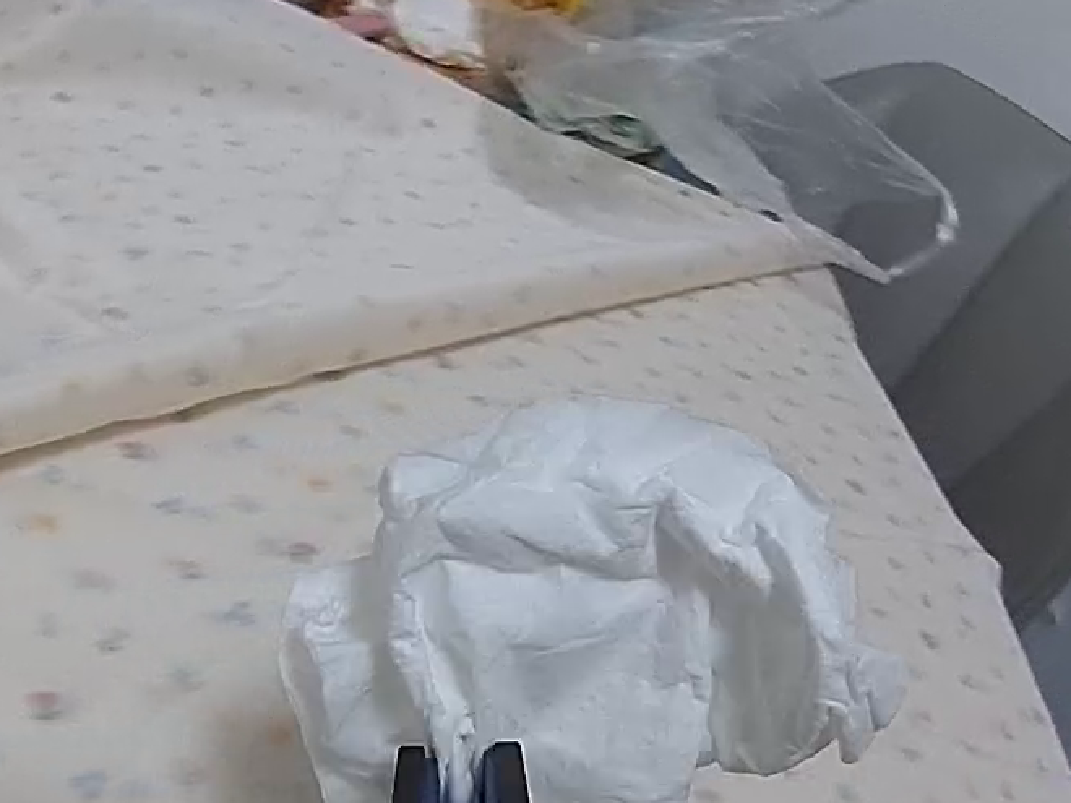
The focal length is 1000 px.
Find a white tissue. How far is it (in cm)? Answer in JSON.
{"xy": [615, 588], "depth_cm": 11.5}
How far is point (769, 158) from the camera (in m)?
0.578
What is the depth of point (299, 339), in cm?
29.9
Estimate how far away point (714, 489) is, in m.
0.115
